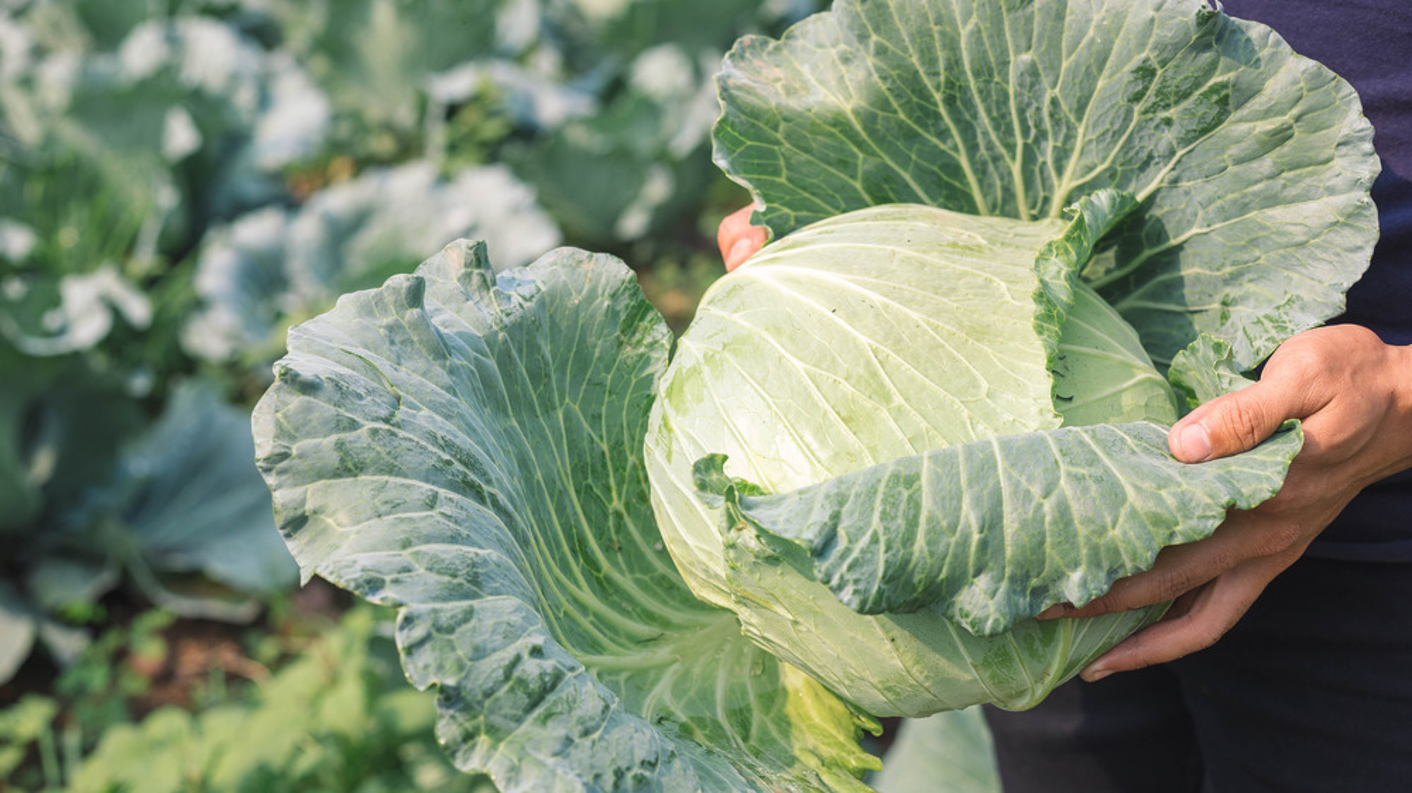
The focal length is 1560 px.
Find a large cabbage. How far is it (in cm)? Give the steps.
Location: (888, 395)
Endpoints: (816, 675), (960, 218)
Span in the image = √((960 - 816)² + (675 - 218)²) = 479 px
Real span ≈ 21.9 cm
Depth = focal length · real span / span in the image = 1560 · 21.9 / 479 = 71.3 cm
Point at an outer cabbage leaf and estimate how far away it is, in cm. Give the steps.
Location: (530, 532)
Endpoints: (348, 295), (725, 786)
Span in the image = √((725 - 348)² + (786 - 295)²) = 619 px
Real span ≈ 28.4 cm
Depth = focal length · real span / span in the image = 1560 · 28.4 / 619 = 71.6 cm
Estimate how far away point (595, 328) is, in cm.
79.7
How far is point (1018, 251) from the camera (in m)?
0.747
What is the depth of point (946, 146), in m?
0.808
